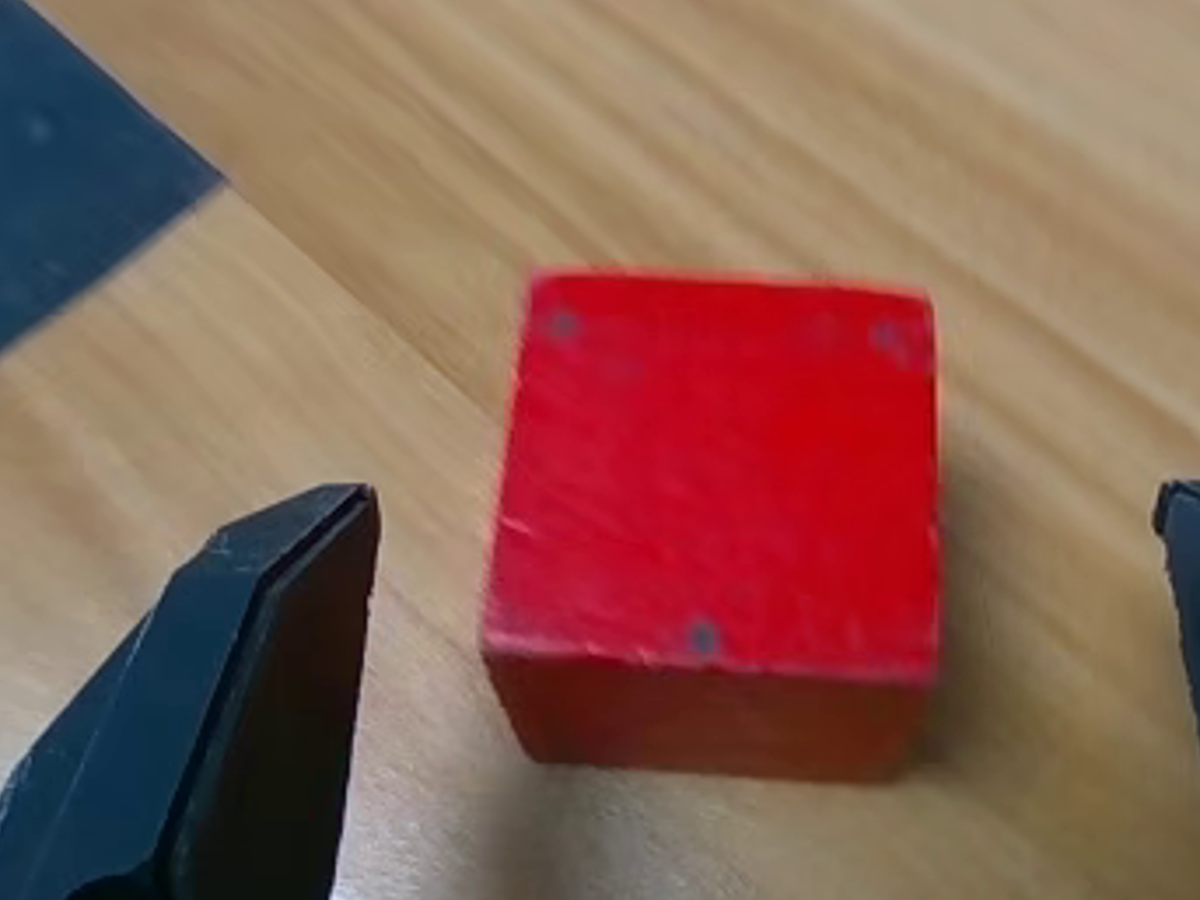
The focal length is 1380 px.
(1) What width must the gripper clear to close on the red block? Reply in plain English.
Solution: I'd estimate 38 mm.
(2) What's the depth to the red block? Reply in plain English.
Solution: It's roughly 118 mm from the lens.
